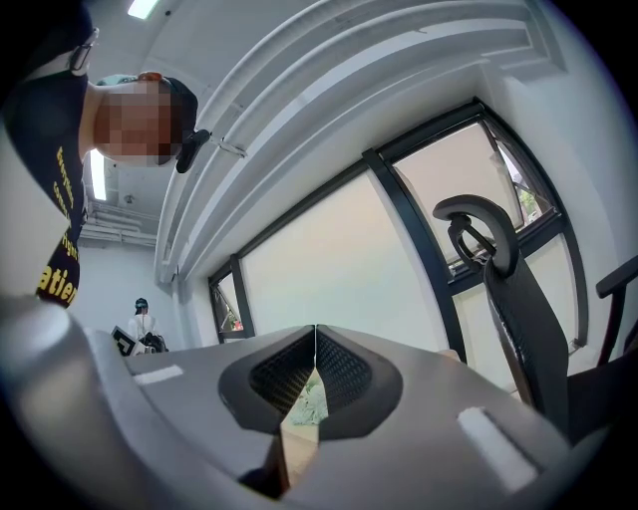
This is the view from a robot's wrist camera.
Operator: Ranking point (263, 217) and point (427, 130) by distance from the camera, which comes out farther?
Robot: point (263, 217)
Operator: Ranking point (232, 195) and point (359, 227) by distance from the camera, which comes out farther?
Robot: point (232, 195)
Operator: Guess how far point (225, 155) is from the lens.
Robot: approximately 75.0 centimeters
Operator: Could you estimate how far point (401, 136) is from the camera?
Robot: approximately 71.1 centimeters
Operator: Point (336, 234) — depth?
Robot: approximately 101.2 centimeters
Operator: Now find how far point (263, 217) is from point (401, 136).
Robot: approximately 112.5 centimeters
